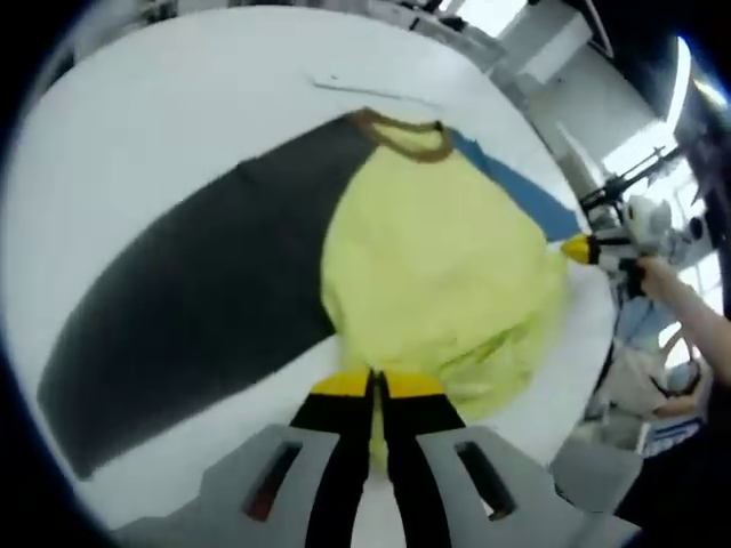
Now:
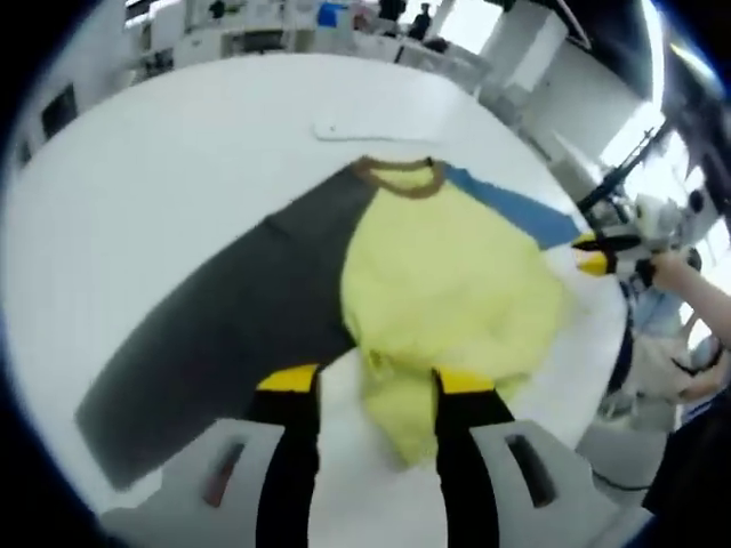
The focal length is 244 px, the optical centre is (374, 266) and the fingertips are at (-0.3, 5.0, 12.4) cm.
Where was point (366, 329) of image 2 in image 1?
[349, 313]
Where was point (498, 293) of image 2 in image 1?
[502, 284]
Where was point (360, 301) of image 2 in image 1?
[344, 278]
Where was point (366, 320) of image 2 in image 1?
[350, 302]
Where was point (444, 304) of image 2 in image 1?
[443, 289]
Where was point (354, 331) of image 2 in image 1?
[334, 315]
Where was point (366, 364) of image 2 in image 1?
[345, 357]
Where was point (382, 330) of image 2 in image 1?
[367, 316]
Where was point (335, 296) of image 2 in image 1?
[314, 268]
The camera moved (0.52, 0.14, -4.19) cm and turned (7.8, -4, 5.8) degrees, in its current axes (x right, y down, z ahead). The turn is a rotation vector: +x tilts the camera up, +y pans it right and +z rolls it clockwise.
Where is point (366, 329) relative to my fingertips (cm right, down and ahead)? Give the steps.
In image 1: (349, 313)
Lens distortion: small
Without the rotation = (349, 313) rotated by (-7.8, 4, -5.8) degrees = (372, 350)
Parallax in y = 350 − 329 = 21 px
Pixels from centre = 350 − 266 = 84 px
Depth = (focal length × move down − pixels from centre × move ahead) / parallax = (244 × 0.14 − 84 × (-4.19)) / 21 = (34.16 − (-351.96)) / 21 = 386.12 / 21 = 18.4 cm
Right of the camera = (x − centre x) × depth / focal length = (366 − 374) × 18.4 / 244 = -0.6 cm
Down from the camera = (y − centre y) × depth / focal length = (329 − 266) × 18.4 / 244 = 4.8 cm
From the fingertips = (right, down, depth) − fingertips = (-0.6, 4.8, 18.4) − (-0.3, 5.0, 12.4) = (-0.3, -0.2, 6.0) cm
Would closing now pinch that exact spot? no
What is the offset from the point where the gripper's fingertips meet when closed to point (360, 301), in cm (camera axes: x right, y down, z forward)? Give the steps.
In image 1: (344, 278)
Lens distortion: too large to triangulate
Estimated depth ≈ 20.1 cm
Right of the camera = (x − centre x) × depth / focal length = (360 − 374) × 20.1 / 244 = -1.2 cm
Down from the camera = (y − centre y) × depth / focal length = (301 − 266) × 20.1 / 244 = 2.9 cm
From the fingertips = (right, down, depth) − fingertips = (-1.2, 2.9, 20.1) − (-0.3, 5.0, 12.4) = (-0.9, -2.1, 7.7) cm
Would closing now pinch that exact spot? no
